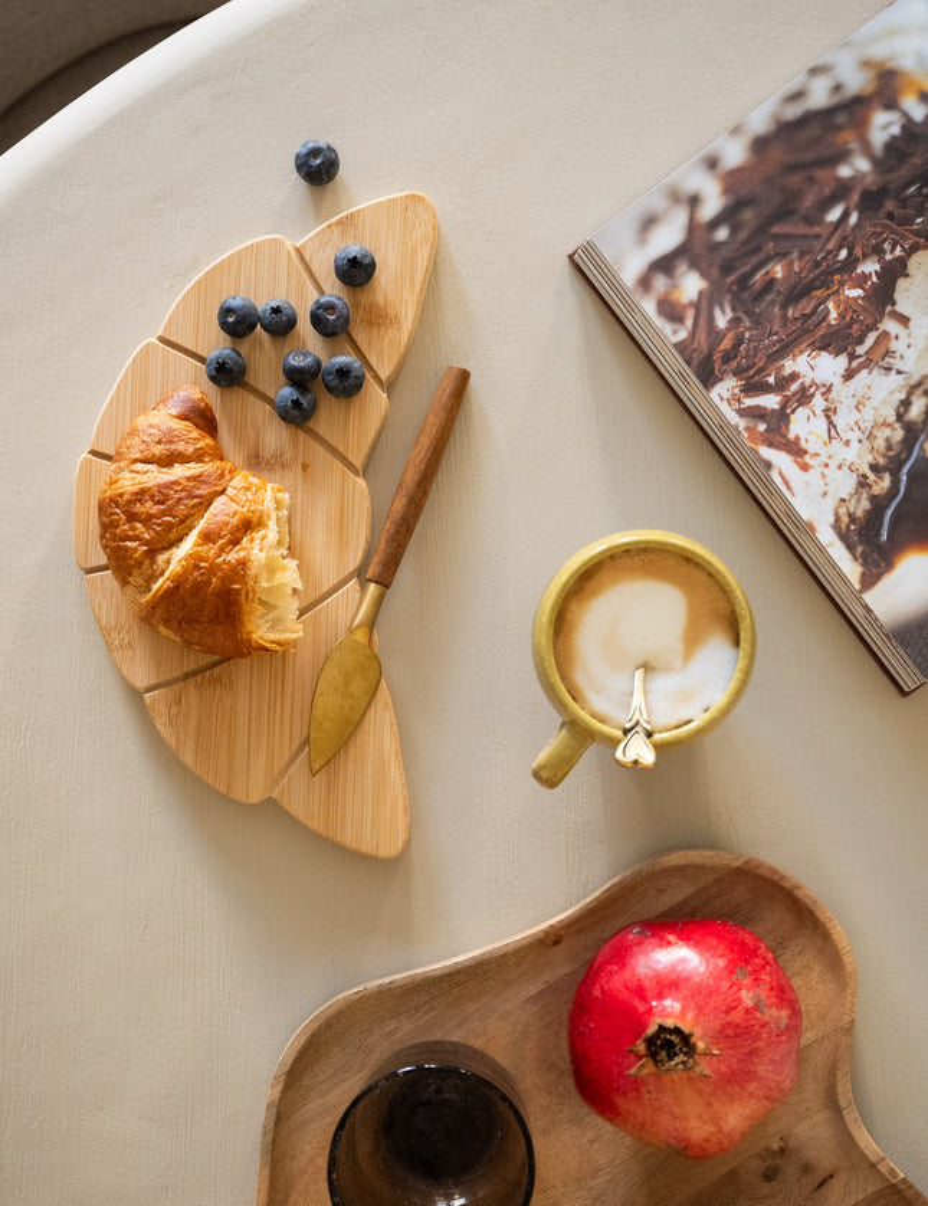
[INFO] the pomegranate depth (from camera): 59 cm
[INFO] object width the yellow ceramic mug: 8 cm
[INFO] the wooden serving tray at (327, 521)_width: 12 cm
[INFO] the croissant at (199, 536) to the pomegranate at (684, 1034) dist: 26 cm
